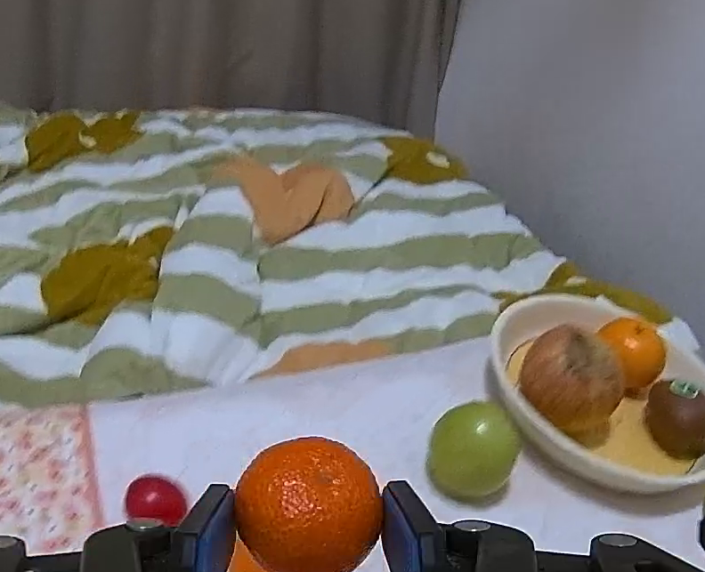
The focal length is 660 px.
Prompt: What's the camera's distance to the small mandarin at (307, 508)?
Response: Estimated at 13.3 centimeters.

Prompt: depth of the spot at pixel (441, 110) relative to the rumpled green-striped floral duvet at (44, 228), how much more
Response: My estimate is 67.3 centimeters.

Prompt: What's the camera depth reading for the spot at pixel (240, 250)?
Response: Roughly 84.4 centimeters from the viewpoint.

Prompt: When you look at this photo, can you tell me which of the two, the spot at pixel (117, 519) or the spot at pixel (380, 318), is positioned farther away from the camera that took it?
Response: The spot at pixel (380, 318) is further.

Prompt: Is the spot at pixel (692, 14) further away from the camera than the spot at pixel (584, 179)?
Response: No.

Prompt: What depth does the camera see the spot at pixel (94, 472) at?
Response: Close to 33.8 centimeters.

